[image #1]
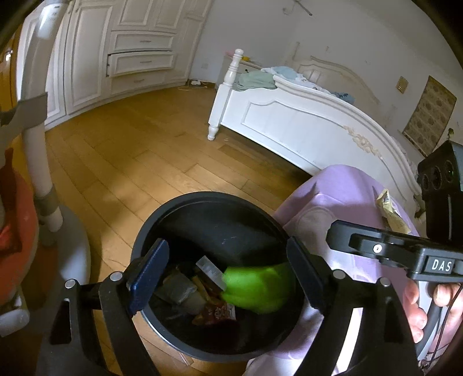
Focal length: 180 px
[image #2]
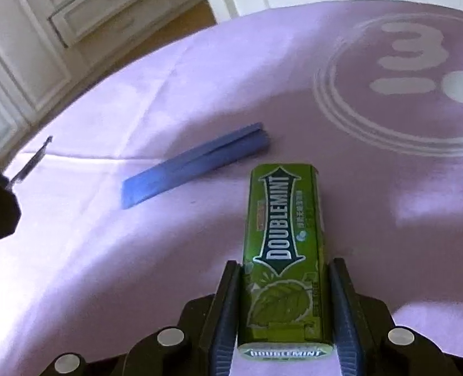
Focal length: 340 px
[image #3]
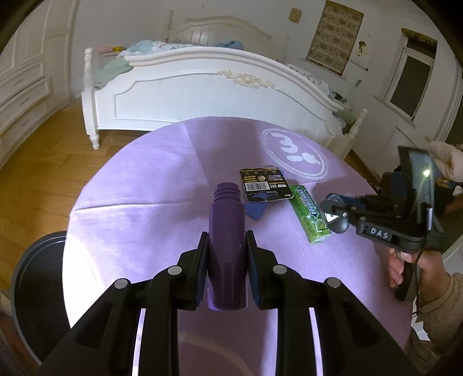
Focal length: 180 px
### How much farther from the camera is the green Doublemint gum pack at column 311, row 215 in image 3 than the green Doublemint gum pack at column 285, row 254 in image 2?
80 mm

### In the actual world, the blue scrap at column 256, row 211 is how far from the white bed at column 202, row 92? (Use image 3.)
~874 mm

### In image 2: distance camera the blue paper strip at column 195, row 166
~191 mm

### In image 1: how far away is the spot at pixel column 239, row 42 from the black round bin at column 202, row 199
~2761 mm

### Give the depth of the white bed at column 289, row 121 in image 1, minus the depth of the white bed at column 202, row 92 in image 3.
141 mm

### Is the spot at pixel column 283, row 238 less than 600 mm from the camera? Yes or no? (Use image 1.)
Yes

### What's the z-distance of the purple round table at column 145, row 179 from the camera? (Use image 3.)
~188 mm

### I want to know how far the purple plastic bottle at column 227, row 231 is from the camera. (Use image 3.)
~104 mm

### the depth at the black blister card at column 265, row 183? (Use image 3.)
~224 mm

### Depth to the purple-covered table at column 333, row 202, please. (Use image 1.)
~222 mm

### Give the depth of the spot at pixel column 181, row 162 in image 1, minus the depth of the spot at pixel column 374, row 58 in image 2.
820 mm

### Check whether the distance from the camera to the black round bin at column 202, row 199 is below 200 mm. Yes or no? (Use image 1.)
No

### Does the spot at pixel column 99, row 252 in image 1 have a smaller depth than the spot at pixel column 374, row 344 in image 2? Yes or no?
No

